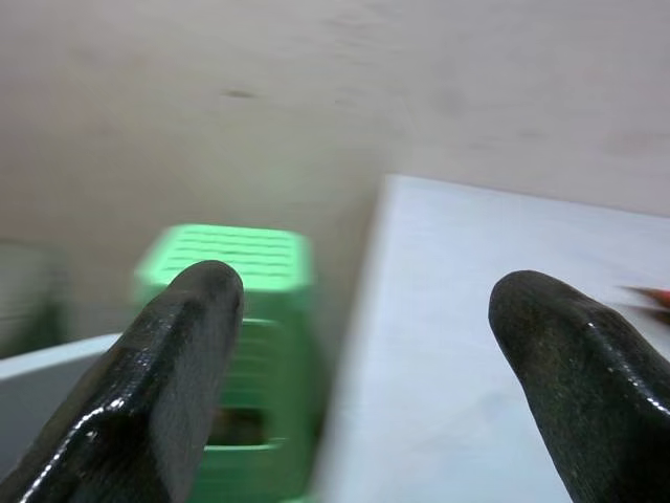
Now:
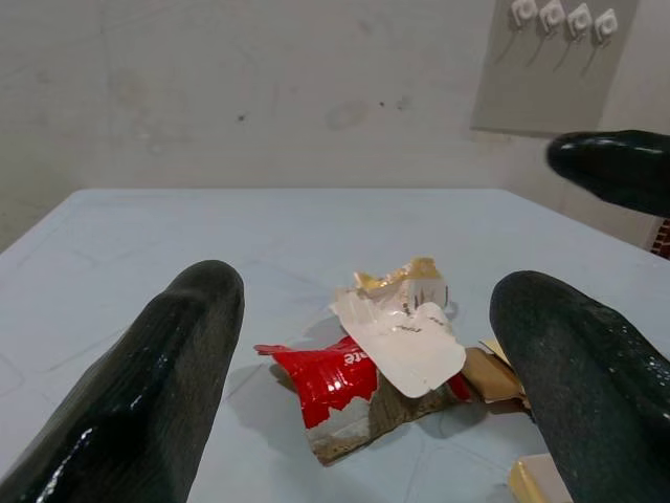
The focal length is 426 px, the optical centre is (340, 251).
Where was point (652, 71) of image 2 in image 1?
out of view
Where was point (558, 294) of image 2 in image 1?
on the gripper
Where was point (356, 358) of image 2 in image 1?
out of view
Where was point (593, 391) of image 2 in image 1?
on the gripper
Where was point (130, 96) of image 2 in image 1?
[445, 109]
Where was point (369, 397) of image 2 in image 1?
out of view
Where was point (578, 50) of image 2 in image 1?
out of view
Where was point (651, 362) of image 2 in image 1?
on the gripper
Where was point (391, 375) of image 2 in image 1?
out of view
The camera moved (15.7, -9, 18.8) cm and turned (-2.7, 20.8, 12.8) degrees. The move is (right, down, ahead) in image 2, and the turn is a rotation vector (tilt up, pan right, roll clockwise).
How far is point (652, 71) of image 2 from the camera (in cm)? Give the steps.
Match in image 1: out of view, so can't triangulate
Depth ≈ 87.7 cm
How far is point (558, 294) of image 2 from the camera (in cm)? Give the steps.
Match in image 1: it moves with the camera, so can't triangulate
Depth ≈ 8.3 cm
